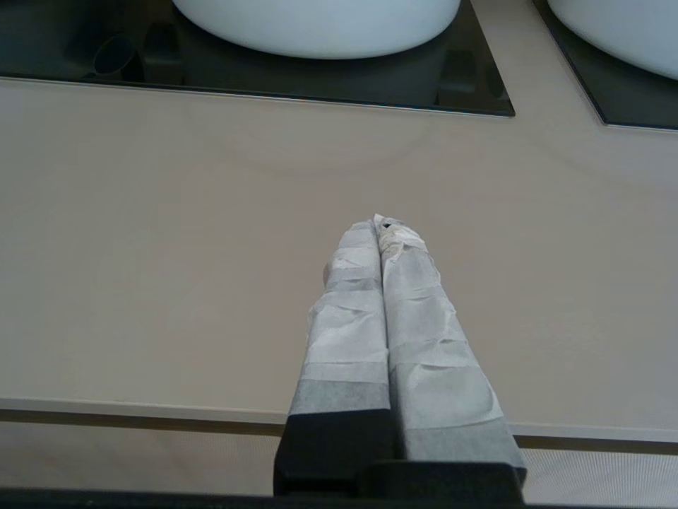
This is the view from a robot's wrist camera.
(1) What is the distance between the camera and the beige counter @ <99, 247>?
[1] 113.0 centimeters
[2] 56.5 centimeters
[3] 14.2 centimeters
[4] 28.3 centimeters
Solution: 4
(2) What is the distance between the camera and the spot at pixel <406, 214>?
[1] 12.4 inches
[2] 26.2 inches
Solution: 1
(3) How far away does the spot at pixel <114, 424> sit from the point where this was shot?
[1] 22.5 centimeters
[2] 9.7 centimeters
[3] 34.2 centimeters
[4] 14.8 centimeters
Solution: 1
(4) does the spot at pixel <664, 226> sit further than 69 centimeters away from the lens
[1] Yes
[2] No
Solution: 2
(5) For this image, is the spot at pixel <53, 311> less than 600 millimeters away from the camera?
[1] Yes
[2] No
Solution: 1
